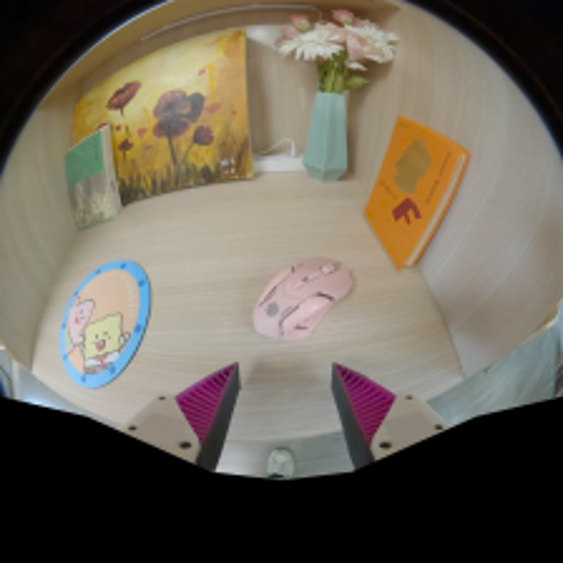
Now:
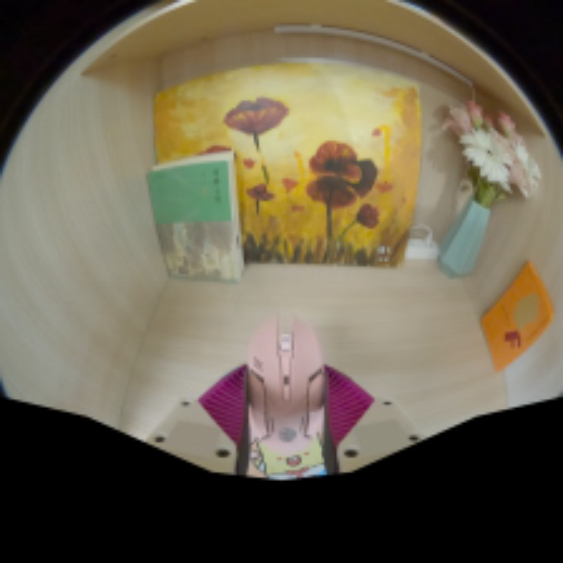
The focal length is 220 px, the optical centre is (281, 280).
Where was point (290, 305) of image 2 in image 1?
[140, 223]
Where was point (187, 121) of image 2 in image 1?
[88, 115]
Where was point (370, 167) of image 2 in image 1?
[198, 97]
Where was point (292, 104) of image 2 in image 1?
[143, 79]
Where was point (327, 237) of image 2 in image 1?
[173, 163]
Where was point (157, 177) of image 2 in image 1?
[68, 156]
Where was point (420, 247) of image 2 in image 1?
[284, 160]
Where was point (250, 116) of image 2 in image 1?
[119, 97]
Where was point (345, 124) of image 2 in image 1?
[176, 77]
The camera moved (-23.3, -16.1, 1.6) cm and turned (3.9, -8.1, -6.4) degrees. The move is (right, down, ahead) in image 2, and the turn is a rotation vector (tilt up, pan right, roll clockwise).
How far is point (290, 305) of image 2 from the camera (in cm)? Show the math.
Match in image 1: (140, 223)
Lens distortion: too large to triangulate
Depth by eye ≈ 39.2 cm
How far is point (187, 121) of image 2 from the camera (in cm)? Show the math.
Match in image 1: (88, 115)
Lens distortion: too large to triangulate
Depth by eye ≈ 29.3 cm
